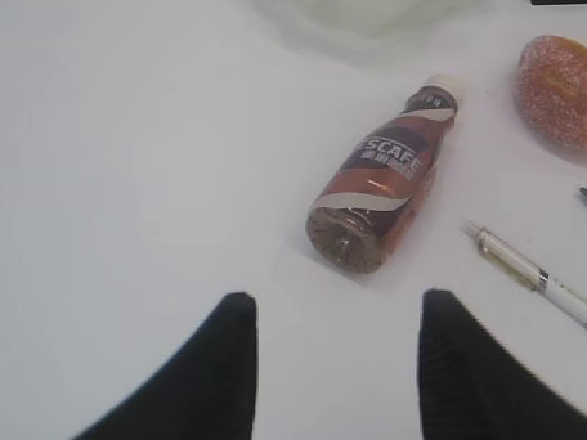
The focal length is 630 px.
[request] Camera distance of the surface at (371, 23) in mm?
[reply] Close to 553 mm.
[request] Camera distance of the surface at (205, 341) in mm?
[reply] Close to 100 mm.
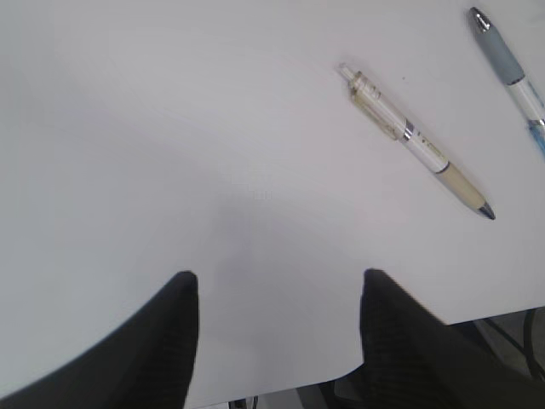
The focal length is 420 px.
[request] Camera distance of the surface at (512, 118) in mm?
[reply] Close to 291 mm.
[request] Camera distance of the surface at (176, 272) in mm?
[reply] Close to 269 mm.
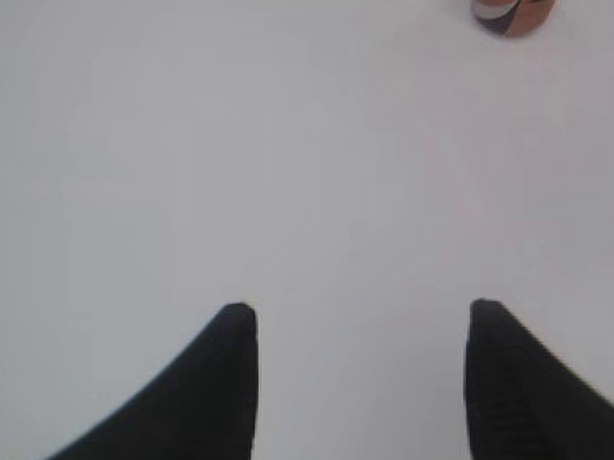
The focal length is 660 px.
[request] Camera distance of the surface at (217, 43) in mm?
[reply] Close to 456 mm.
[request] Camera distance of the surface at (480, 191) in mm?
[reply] Close to 405 mm.
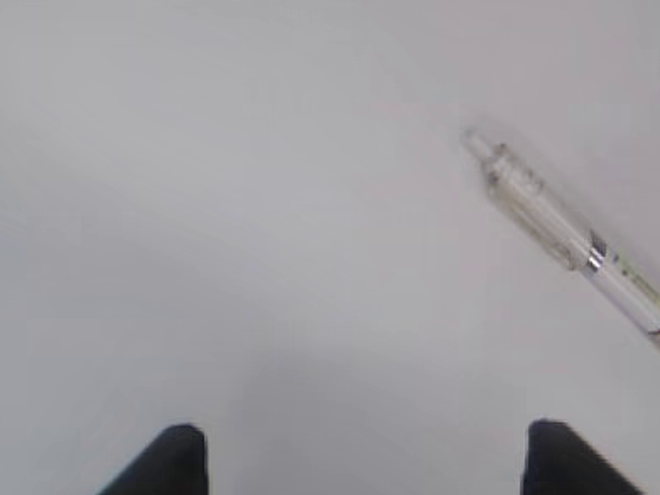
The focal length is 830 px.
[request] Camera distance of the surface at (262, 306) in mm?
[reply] Close to 274 mm.
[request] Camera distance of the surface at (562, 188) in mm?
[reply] Close to 288 mm.
